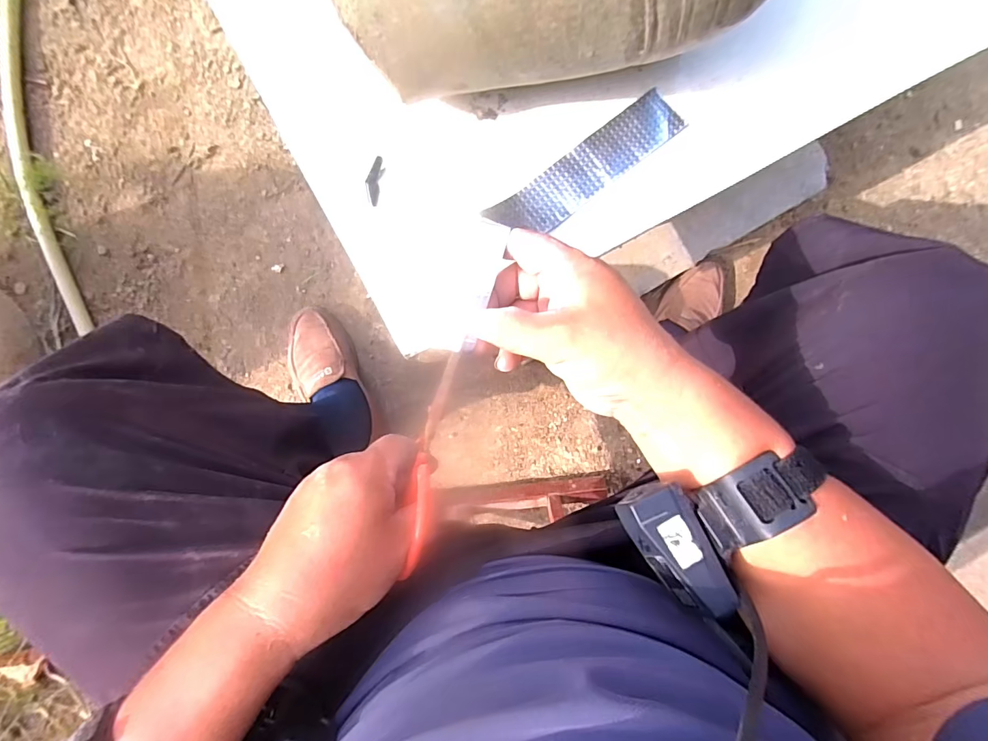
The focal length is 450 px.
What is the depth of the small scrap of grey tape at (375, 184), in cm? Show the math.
Opposite edges: (380, 155), (370, 204)
Real size ≈ 4.0 cm
Size in pixels = √((380 - 370)² + (204 - 155)²) = 50 px
Depth = focal length · real size / size in pixels = 450 · 4.0 / 50 = 36.0 cm
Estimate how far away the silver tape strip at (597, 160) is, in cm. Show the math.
Opposite edges: (507, 226), (671, 106)
Real size ≈ 16.4 cm
Size in pixels = √((671 - 507)² + (226 - 106)²) = 203 px
Depth = focal length · real size / size in pixels = 450 · 16.4 / 203 = 36.4 cm
